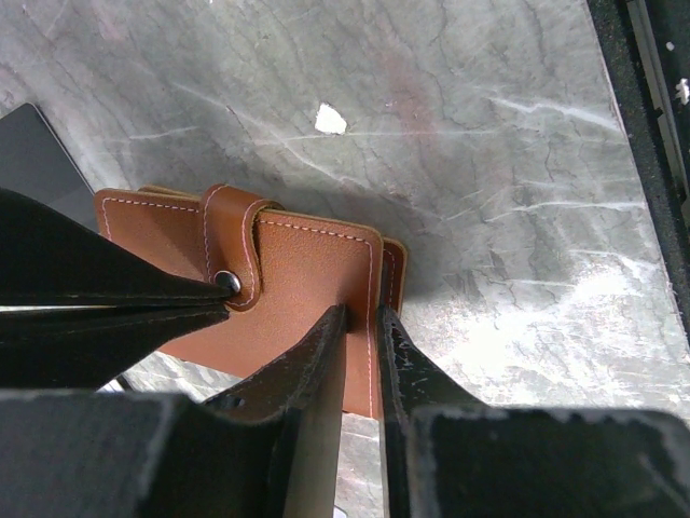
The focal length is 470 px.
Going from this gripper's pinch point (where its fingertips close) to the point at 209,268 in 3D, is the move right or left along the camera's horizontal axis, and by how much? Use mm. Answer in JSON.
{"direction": "left", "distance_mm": 51}

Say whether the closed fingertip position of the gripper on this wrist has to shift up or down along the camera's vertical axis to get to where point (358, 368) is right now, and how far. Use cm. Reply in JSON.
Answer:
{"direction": "down", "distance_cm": 1.9}

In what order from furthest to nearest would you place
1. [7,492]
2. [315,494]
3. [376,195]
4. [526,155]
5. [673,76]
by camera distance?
[376,195] > [526,155] > [673,76] > [315,494] > [7,492]

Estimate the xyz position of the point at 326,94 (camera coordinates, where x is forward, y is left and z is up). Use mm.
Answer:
(135, 5, 47)

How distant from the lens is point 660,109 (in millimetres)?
103

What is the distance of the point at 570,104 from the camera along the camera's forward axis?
110 millimetres

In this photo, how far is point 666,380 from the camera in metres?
0.130

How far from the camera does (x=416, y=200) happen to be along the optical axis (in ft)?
0.453

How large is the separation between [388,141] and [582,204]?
0.056 meters

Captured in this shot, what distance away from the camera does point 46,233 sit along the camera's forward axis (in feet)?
0.339

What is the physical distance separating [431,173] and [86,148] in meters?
0.135

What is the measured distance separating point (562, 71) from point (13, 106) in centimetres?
20.0

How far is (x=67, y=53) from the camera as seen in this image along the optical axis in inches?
6.61

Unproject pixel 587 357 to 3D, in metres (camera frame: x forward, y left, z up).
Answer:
(0.138, -0.075, -0.031)

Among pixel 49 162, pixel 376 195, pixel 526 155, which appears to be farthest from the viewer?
pixel 49 162

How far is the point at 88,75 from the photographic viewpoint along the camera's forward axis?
0.168 metres

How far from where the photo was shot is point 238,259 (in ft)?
0.502

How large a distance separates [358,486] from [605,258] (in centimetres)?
15.3

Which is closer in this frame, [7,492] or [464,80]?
[7,492]

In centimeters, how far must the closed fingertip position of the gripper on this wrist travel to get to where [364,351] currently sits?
1.3

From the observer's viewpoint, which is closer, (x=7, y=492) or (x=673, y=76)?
(x=7, y=492)

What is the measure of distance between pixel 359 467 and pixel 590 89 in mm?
175

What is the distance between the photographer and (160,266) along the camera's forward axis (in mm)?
168

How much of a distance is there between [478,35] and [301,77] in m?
0.051

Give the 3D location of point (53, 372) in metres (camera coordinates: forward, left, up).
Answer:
(0.104, 0.062, -0.024)

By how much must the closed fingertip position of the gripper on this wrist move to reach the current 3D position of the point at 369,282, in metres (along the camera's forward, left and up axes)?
(-0.009, -0.001, 0.011)
